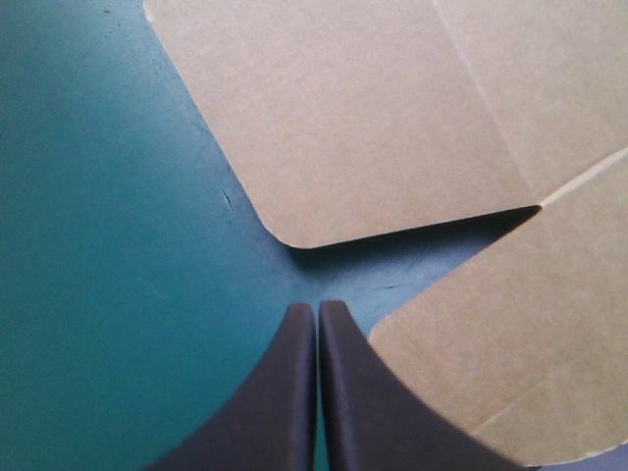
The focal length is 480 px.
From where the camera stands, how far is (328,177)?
225mm

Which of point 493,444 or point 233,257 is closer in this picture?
point 493,444

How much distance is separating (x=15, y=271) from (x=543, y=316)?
244 millimetres

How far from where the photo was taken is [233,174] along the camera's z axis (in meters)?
0.243

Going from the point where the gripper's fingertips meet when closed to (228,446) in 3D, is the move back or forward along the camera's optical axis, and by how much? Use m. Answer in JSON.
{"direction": "back", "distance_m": 0.057}

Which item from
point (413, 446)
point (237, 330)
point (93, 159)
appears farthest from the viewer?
point (93, 159)

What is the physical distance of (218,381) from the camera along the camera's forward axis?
0.705ft

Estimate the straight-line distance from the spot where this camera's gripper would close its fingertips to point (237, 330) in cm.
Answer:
10.8

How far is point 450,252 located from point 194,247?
0.394 ft

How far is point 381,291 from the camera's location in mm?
219

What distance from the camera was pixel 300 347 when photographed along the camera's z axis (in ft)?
0.304

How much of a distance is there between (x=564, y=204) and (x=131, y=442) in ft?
0.700

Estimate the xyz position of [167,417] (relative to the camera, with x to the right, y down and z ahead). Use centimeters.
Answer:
(-6.2, 9.0, 21.3)

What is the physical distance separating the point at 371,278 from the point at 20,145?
7.79 inches

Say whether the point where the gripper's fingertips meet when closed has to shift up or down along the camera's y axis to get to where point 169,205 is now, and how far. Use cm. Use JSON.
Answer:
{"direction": "up", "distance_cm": 3.4}

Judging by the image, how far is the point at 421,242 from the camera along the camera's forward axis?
223mm

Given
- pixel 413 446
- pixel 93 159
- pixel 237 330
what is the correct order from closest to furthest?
pixel 413 446 < pixel 237 330 < pixel 93 159

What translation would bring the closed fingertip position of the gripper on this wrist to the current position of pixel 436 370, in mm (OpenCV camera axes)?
(51, 35, 83)

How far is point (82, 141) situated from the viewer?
0.257 meters

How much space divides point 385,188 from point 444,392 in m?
0.090

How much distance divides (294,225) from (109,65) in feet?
0.473

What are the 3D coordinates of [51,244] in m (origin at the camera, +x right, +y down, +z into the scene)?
(-0.128, 0.017, 0.242)

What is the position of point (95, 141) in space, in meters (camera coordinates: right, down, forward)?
(-0.112, -0.037, 0.257)

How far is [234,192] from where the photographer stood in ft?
0.787

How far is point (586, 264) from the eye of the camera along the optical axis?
0.206 meters

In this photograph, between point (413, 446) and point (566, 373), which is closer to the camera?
point (413, 446)

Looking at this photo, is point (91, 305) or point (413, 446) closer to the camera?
point (413, 446)
